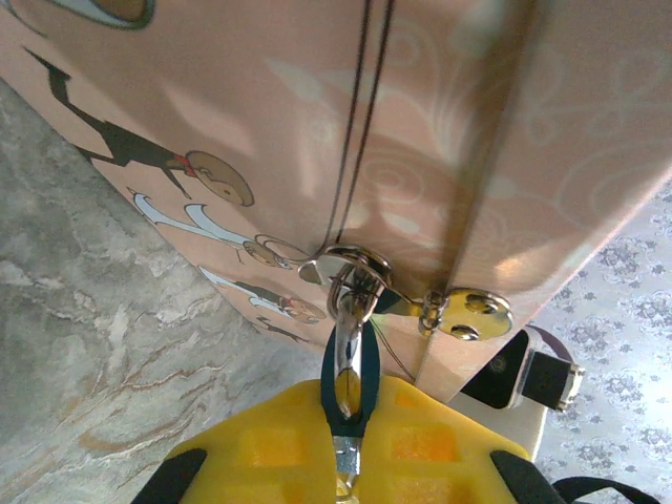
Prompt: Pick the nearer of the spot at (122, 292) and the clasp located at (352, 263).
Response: Should be the clasp located at (352, 263).

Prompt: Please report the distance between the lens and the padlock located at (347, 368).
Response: Its depth is about 7.7 cm.

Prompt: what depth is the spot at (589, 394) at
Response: Maybe 136.5 cm.

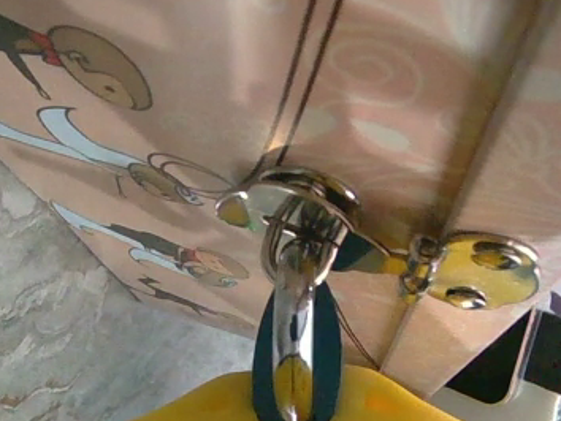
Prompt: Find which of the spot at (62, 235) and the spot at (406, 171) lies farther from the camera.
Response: It's the spot at (62, 235).

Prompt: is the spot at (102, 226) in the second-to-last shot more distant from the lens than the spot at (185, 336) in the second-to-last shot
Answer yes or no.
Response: No

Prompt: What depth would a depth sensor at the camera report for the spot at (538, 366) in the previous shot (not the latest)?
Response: 19.7 cm, roughly.

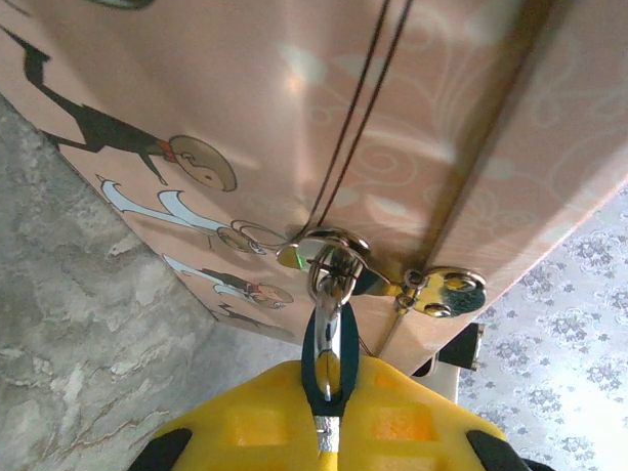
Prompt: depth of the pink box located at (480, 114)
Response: About 4.7 cm from the camera.

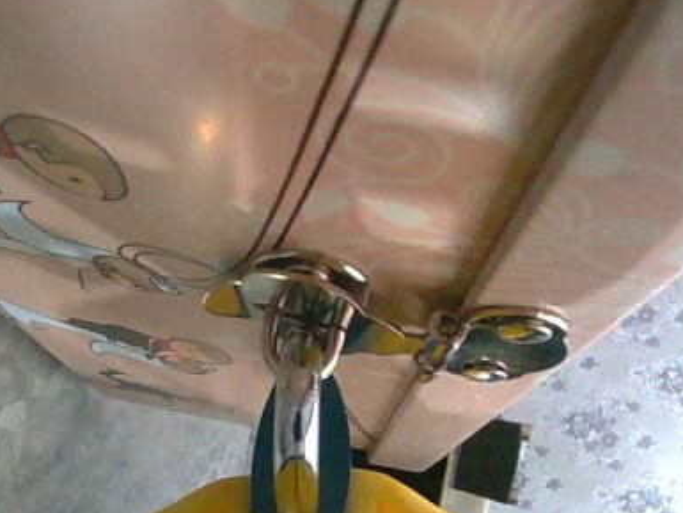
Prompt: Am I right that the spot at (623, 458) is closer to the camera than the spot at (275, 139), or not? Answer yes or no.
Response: No

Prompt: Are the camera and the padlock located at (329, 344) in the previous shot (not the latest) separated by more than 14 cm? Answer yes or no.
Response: No

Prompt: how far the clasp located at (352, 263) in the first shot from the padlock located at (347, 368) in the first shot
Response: I get 2.0 cm.

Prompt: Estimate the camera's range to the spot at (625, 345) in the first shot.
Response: Approximately 129.4 cm.

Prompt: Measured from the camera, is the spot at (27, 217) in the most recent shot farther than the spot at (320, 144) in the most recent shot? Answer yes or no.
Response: Yes

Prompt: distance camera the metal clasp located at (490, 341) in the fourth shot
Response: Roughly 9.2 cm.

